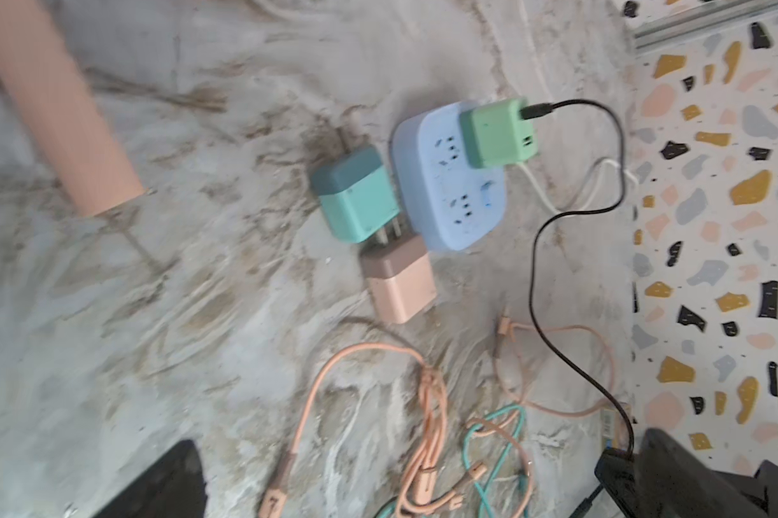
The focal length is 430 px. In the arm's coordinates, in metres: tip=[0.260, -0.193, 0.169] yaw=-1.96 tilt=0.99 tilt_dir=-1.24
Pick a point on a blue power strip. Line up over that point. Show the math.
Blue power strip: at (452, 193)
Where the gripper would land: (163, 362)
Offset right in the picture: about 0.173 m
Offset up in the picture: about 0.089 m
Picture right, in the arm's axes = (cos(yaw), sin(yaw)) = (cos(-1.96), sin(-1.96)) = (-0.379, -0.925)
Picture up, in the arm's axes = (-sin(yaw), cos(yaw)) = (0.925, -0.379)
Move = offset right * picture right + offset up * picture up = 0.173 * (-0.379, -0.925) + 0.089 * (0.925, -0.379) = (0.017, -0.194) m
New position = tip + move = (0.260, -0.193) + (0.017, -0.194) = (0.277, -0.387) m
Length of the move = sqrt(0.017^2 + (-0.194)^2) = 0.195 m
Lined up before the move (within 0.02 m)? 0.195 >= 0.02, so no
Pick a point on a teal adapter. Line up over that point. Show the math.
Teal adapter: at (351, 185)
Where the gripper would land: (163, 362)
Offset right in the picture: about 0.082 m
Offset up in the picture: about 0.084 m
Picture right, in the arm's axes = (cos(yaw), sin(yaw)) = (cos(-1.96), sin(-1.96)) = (-0.379, -0.925)
Picture up, in the arm's axes = (-sin(yaw), cos(yaw)) = (0.925, -0.379)
Move = offset right * picture right + offset up * picture up = 0.082 * (-0.379, -0.925) + 0.084 * (0.925, -0.379) = (0.047, -0.108) m
New position = tip + move = (0.260, -0.193) + (0.047, -0.108) = (0.307, -0.301) m
Length of the move = sqrt(0.047^2 + (-0.108)^2) = 0.118 m
Lined up before the move (within 0.02 m)? 0.118 >= 0.02, so no
